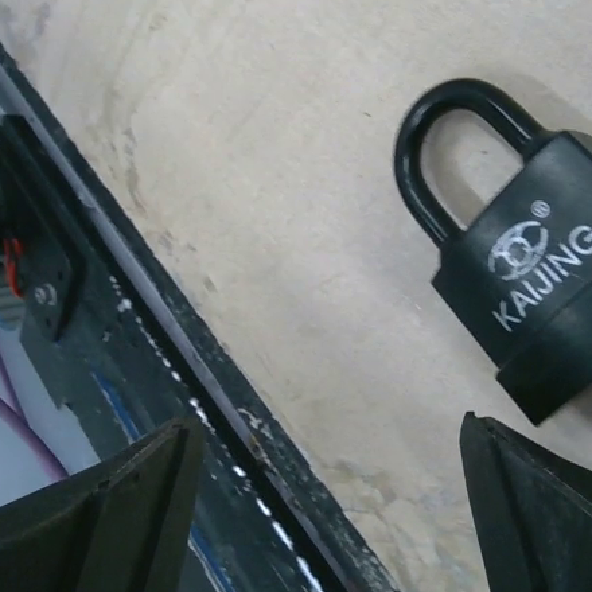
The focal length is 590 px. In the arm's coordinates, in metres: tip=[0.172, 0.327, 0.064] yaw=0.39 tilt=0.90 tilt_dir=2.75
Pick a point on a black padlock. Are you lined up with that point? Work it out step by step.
Black padlock: at (577, 269)
Spot straight below the gripper: (443, 360)
Offset right in the picture ≈ 0.049 m
Offset up in the picture ≈ 0.037 m
Picture right, in the arm's axes = (cos(yaw), sin(yaw)) = (cos(0.39), sin(0.39)) = (0.925, 0.380)
Picture up, in the arm's axes = (-sin(yaw), cos(yaw)) = (-0.380, 0.925)
Move = offset right × picture right + offset up × picture up = 0.049 × (0.925, 0.380) + 0.037 × (-0.380, 0.925) = (0.031, 0.053) m
New position = tip + move = (0.172, 0.327) + (0.031, 0.053) = (0.203, 0.380) m
Distance to move = √(0.031² + 0.053²) = 0.061 m
Lined up (within 0.02 m)? 0.061 ≥ 0.02, so no
